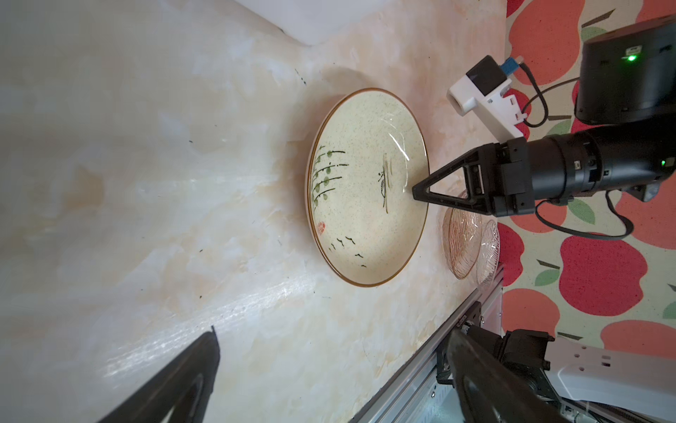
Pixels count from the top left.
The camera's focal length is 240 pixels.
In the direction the gripper is pointing, how far off is the plate at pixel column 367, row 163?
That'd be 18.8 cm.
Looking at the wrist camera feed, what's the up/down separation between the plate at pixel column 367, row 163 and the gripper's pointing line?
Shift 1.2 cm up to line up.
In the left-right direction, how far is the plate at pixel column 367, row 163 from the fingers?
Close to 4.1 cm to the right.
